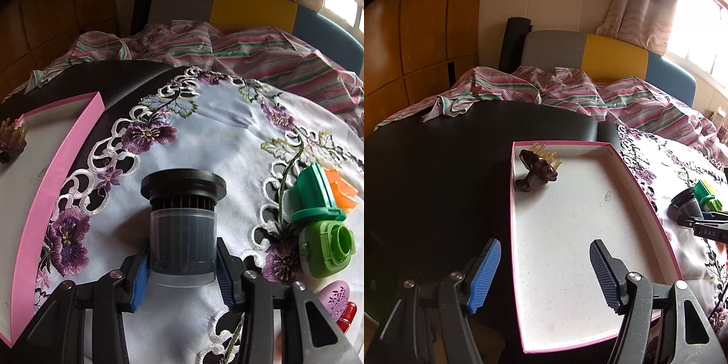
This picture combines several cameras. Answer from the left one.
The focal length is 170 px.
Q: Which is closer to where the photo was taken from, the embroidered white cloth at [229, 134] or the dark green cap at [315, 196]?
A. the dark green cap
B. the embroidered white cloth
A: A
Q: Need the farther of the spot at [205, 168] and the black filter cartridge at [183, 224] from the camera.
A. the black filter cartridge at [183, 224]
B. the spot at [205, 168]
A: B
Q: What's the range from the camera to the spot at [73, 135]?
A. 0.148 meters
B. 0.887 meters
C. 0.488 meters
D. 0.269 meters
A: A
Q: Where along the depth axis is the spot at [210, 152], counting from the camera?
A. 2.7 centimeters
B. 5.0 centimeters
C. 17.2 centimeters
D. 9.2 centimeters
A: C
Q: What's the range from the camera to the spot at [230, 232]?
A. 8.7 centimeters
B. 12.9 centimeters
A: B
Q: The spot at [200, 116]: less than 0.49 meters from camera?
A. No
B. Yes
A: B
